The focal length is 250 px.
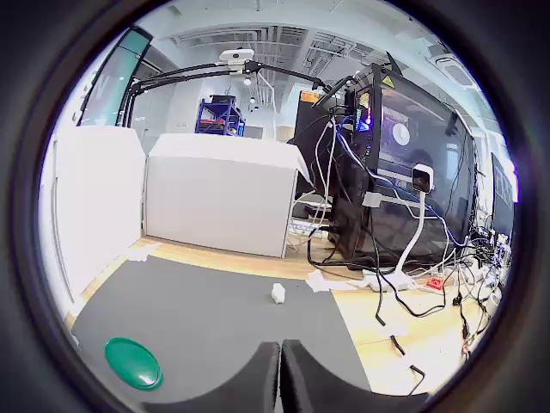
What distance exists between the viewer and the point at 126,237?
0.42 m

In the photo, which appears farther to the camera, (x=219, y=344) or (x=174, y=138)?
(x=174, y=138)

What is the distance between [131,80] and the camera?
204.3cm

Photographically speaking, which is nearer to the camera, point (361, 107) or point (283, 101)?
point (361, 107)

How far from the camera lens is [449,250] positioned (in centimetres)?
53.6

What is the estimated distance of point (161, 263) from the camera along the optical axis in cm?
40.5

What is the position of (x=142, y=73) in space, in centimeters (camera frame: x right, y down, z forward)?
(-221.9, -229.4, 243.5)

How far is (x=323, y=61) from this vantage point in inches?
131.77

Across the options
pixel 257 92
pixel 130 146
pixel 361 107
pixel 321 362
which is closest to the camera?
pixel 321 362

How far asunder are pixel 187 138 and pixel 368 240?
471mm

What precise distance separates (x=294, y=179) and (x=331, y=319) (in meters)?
0.29

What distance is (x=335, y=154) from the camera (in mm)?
616

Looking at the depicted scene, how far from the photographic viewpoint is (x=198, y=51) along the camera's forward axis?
320.6 cm

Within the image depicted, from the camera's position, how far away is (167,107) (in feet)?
11.86

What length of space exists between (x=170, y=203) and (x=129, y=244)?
0.472 ft

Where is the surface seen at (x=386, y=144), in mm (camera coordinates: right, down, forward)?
(230, -145, 447)

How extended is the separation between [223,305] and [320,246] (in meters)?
0.37

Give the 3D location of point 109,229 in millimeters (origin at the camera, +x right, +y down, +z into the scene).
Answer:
(-319, 30, 340)

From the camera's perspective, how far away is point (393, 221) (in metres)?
0.50

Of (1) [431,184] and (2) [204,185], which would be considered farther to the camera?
(2) [204,185]

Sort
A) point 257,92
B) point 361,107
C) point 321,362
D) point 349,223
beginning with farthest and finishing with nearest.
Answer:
1. point 257,92
2. point 349,223
3. point 361,107
4. point 321,362

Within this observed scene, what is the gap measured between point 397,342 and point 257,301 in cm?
23.5

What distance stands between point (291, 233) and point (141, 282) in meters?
0.46
